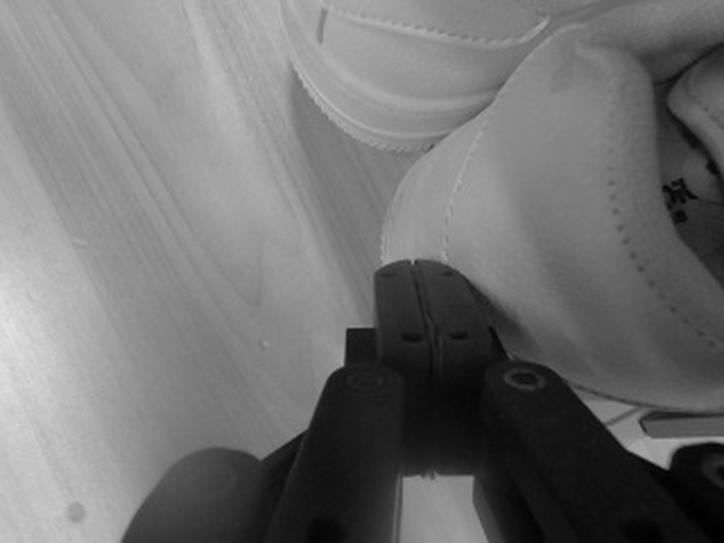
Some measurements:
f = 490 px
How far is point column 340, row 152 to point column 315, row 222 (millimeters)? 28mm.
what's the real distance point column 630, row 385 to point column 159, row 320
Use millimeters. 150mm.
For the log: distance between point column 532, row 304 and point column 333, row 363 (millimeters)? 105mm.
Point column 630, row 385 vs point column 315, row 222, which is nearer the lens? Point column 630, row 385.
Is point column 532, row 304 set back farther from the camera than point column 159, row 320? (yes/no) No.
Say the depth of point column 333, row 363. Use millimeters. 176mm.
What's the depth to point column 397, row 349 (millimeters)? 80mm.
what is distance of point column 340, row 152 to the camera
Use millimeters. 181mm.
